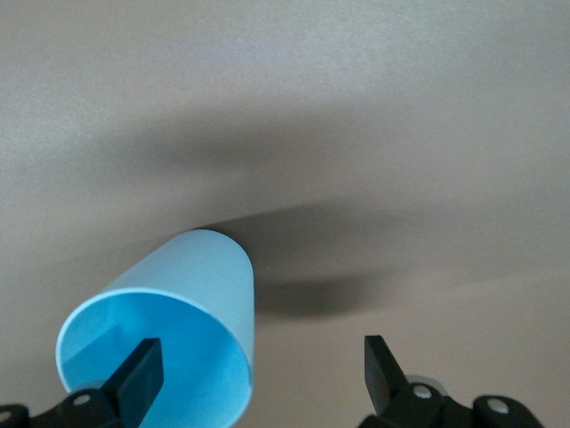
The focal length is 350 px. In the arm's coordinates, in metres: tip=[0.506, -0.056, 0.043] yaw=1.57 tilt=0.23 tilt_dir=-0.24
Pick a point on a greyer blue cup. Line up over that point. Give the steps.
Greyer blue cup: at (187, 296)
Going straight down, the gripper lands at: (264, 340)
Error right in the picture: about -0.025 m
Error up in the picture: about 0.040 m
Picture right, in the arm's axes = (cos(yaw), sin(yaw)) = (cos(1.57), sin(1.57)) = (0.001, 1.000)
Picture up, in the arm's axes = (-sin(yaw), cos(yaw)) = (-1.000, 0.001)
Move = error right * picture right + error up * picture up = -0.025 * (0.001, 1.000) + 0.040 * (-1.000, 0.001) = (-0.040, -0.025) m
New position = tip + move = (0.506, -0.056) + (-0.040, -0.025) = (0.466, -0.081) m
Length of the move = sqrt((-0.040)^2 + (-0.025)^2) = 0.047 m
Lined up before the move (within 0.02 m)? 0.047 >= 0.02, so no
